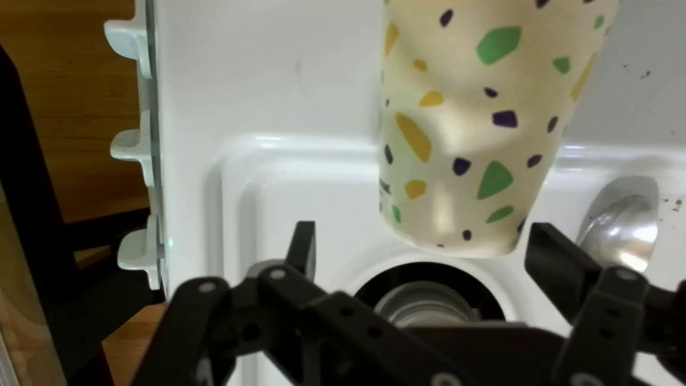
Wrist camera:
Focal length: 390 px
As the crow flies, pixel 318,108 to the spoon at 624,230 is 6.7 inches.
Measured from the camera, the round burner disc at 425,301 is 9.0 inches away.
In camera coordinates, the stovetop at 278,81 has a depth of 8.1 inches.
